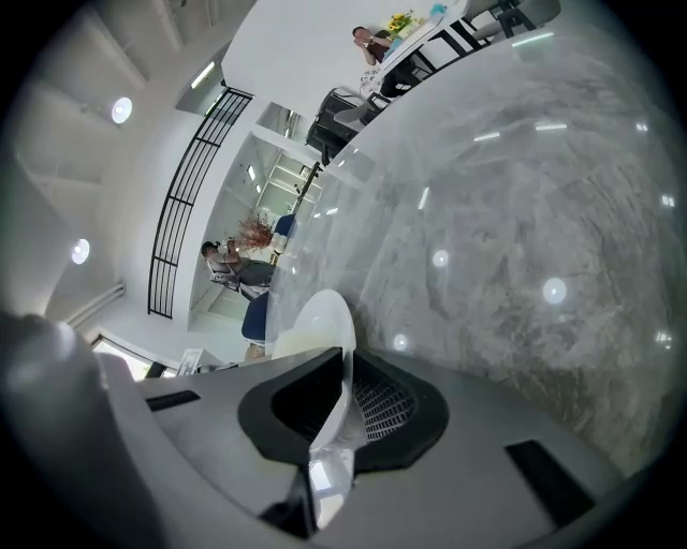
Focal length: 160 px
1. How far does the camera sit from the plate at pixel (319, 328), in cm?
15.8
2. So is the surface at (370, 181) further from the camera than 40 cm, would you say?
no
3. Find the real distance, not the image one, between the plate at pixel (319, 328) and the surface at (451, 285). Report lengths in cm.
12.6
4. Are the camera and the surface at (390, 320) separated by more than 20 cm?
no
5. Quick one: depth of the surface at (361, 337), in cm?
12.5
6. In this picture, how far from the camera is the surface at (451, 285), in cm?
7.5
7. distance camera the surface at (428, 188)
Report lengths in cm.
10.7
